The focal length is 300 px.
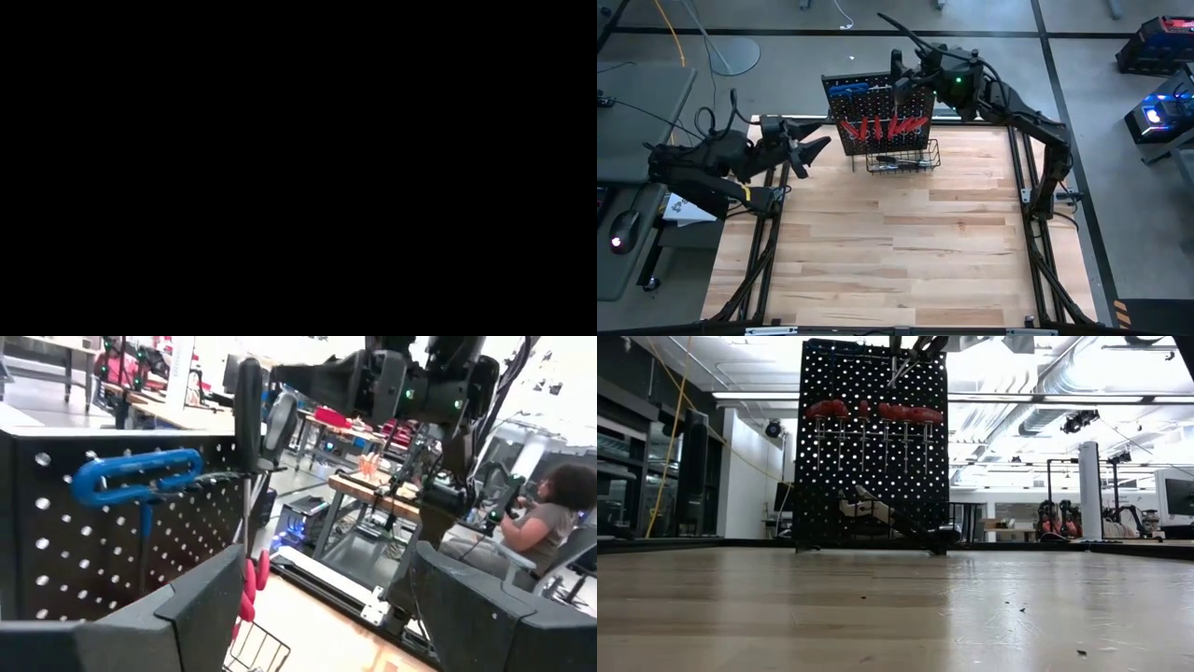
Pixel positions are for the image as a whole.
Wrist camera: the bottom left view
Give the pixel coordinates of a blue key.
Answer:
(138, 476)

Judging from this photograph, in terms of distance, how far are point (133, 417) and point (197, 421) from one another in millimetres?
917

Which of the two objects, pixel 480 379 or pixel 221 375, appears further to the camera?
pixel 221 375

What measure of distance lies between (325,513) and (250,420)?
2293 mm

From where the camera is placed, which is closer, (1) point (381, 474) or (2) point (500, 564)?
(2) point (500, 564)

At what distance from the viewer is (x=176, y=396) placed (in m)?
2.684

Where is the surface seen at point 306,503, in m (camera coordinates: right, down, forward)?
(0.049, -0.028, 2.510)

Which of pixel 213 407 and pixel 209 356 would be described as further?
pixel 209 356

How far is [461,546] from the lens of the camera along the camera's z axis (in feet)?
6.760

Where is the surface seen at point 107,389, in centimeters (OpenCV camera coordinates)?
(-203.4, -123.1, 314.5)

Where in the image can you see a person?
(541, 526)

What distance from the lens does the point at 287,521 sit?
2319 mm

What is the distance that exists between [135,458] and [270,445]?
16.6 centimetres

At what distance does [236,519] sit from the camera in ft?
1.143

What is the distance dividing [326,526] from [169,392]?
6.006 feet

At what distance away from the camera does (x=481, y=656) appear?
69mm

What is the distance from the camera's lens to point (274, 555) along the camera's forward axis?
3.142 feet

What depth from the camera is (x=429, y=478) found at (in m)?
0.579

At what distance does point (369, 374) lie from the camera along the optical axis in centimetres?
25.8
